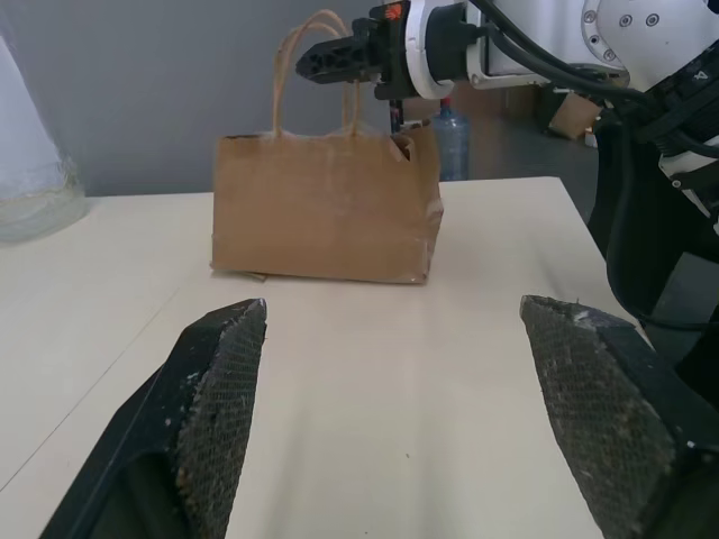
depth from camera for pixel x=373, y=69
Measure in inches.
11.8
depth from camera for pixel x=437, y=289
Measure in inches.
15.6
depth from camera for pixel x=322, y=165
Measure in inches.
15.6
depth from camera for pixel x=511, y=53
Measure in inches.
9.6
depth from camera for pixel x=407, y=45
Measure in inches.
10.9
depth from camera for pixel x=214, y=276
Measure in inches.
18.3
